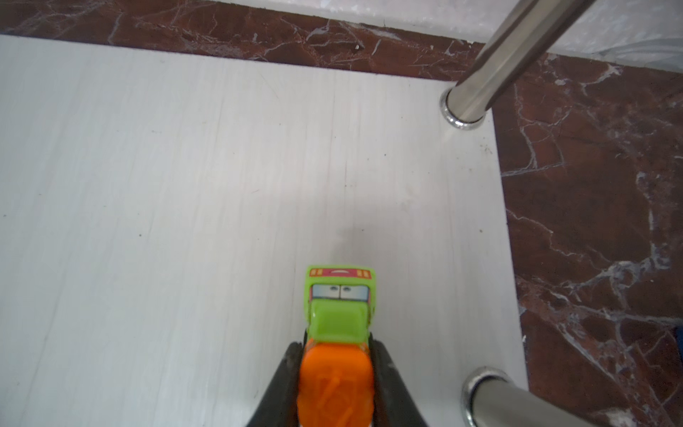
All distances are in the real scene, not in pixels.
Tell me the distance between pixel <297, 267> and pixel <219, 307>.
around 4.2 centimeters

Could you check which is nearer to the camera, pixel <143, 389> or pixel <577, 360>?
pixel <143, 389>

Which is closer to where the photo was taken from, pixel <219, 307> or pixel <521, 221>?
pixel <219, 307>

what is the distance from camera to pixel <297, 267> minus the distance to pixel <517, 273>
around -7.6 centimeters

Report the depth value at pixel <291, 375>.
around 7.4 centimeters

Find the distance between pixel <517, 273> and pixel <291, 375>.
around 21.3 centimeters

